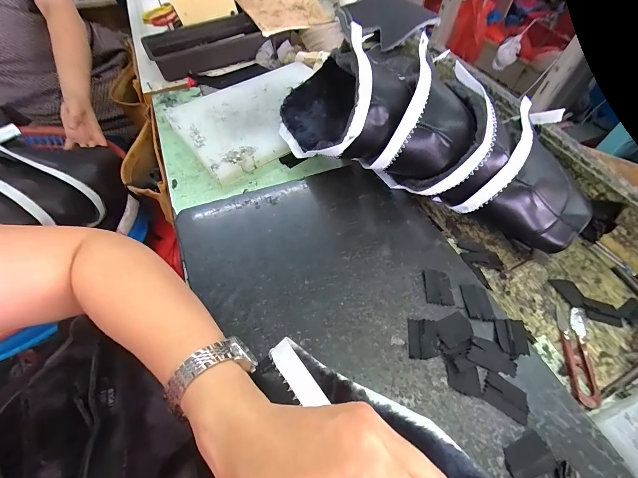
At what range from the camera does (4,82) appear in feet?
2.578

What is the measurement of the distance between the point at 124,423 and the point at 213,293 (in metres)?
0.132

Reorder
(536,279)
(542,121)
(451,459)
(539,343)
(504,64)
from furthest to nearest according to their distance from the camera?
(504,64) > (542,121) > (536,279) > (539,343) > (451,459)

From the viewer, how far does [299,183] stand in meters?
0.424

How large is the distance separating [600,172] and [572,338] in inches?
8.65

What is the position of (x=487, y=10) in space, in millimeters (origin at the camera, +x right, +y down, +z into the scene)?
(1021, -1383, 1793)

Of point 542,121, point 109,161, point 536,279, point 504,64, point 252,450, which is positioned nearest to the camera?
point 252,450

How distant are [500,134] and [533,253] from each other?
168 millimetres

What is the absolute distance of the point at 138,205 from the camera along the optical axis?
0.613 m

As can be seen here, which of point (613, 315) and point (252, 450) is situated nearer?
point (252, 450)

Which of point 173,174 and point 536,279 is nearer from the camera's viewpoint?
point 536,279

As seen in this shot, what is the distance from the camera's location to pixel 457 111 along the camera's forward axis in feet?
1.207

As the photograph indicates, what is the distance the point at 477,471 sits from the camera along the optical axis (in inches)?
8.80

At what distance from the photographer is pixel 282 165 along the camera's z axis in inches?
19.47

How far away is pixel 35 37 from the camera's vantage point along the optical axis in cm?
75.0

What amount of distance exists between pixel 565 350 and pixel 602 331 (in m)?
0.059

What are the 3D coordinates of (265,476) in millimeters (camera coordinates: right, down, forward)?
(-22, 101, 126)

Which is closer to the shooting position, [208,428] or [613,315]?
[208,428]

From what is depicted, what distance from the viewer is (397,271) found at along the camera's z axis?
34.6 cm

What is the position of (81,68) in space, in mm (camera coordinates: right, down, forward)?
(-656, -470, 817)

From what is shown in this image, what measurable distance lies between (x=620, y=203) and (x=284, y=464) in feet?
1.581

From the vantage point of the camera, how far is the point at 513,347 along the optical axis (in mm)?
293

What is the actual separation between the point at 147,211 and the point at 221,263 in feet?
1.278
